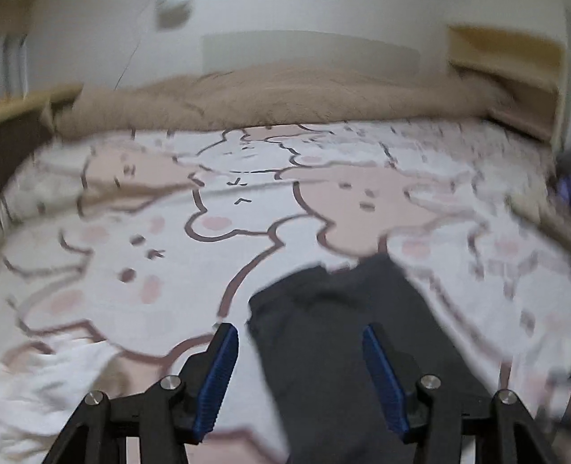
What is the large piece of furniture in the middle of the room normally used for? Sleeping or resting
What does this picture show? A gripper with blue-padded fingers is reaching over a bed with a cartoon-print sheet, where a dark grey piece of fabric lies.
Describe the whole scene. A bed covered in a white sheet with pinkish-beige cartoon animals fills most of the view, with a dark grey cloth item lying near the front and a white cloth at the lower left. A bunched beige bed cover runs across the far end in front of a pale headboard. Two black gripper fingers with blue pads reach in from the bottom edge.
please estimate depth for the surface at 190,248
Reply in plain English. Approximately 356 mm.
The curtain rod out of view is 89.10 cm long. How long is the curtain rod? The curtain rod is 89.10 cm long.
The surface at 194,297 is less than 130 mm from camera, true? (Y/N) N
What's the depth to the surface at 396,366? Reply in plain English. Maybe 76 mm.
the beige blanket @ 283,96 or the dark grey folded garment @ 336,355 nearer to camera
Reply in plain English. I'd say the dark grey folded garment.
